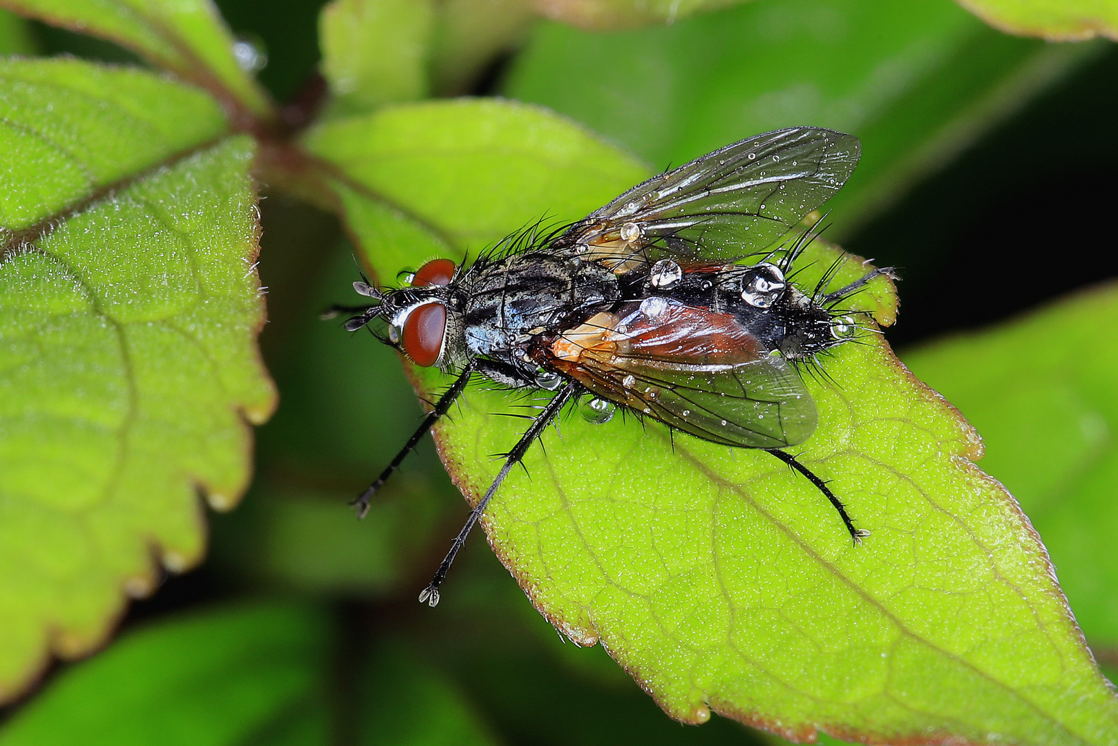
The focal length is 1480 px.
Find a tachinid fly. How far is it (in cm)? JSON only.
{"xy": [647, 307], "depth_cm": 2.9}
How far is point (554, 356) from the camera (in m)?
0.029
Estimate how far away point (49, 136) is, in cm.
2.4
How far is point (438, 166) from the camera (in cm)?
2.6
